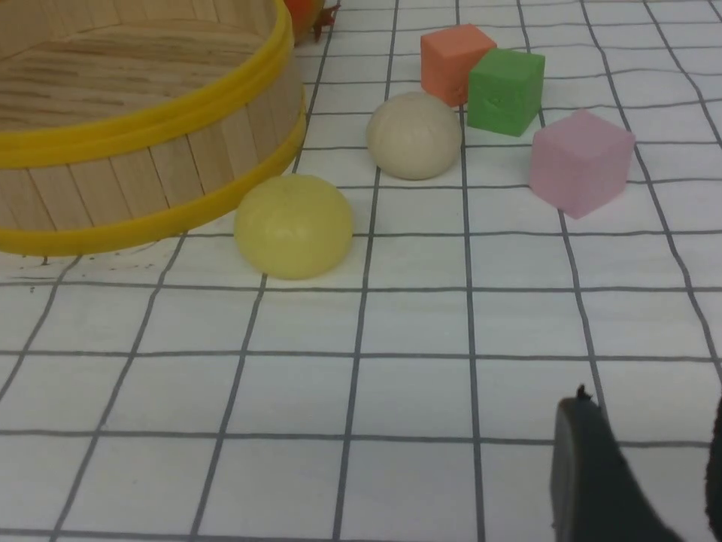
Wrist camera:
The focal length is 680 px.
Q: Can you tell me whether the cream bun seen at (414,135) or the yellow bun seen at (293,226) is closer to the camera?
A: The yellow bun.
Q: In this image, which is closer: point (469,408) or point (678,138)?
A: Point (469,408).
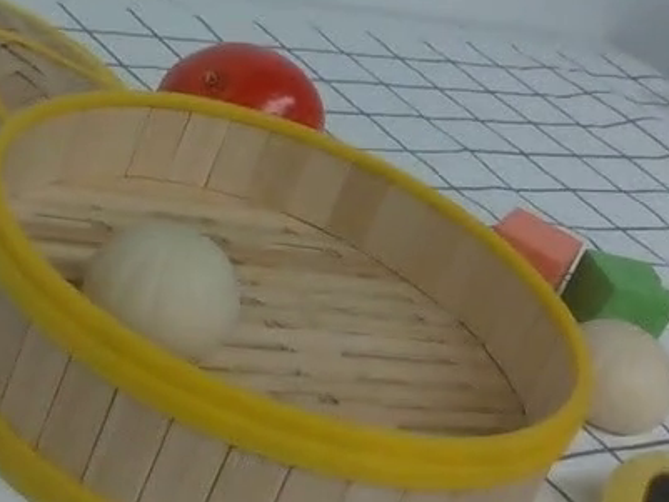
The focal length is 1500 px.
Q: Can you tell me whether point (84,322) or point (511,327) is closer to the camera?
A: Point (84,322).
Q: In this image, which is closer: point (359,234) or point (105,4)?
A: Point (359,234).
